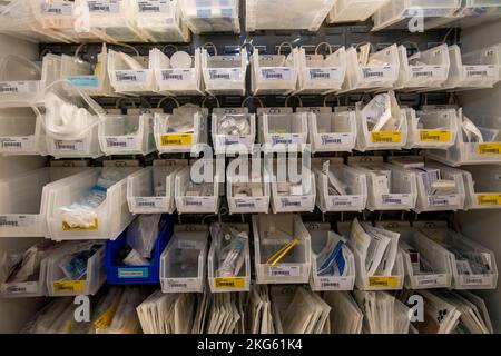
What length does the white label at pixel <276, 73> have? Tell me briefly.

Probably 2.6 inches.

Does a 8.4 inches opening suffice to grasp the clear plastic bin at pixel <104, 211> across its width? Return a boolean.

true

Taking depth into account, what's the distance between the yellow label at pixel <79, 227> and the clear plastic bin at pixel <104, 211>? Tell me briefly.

About 2.3 inches, straight-line.

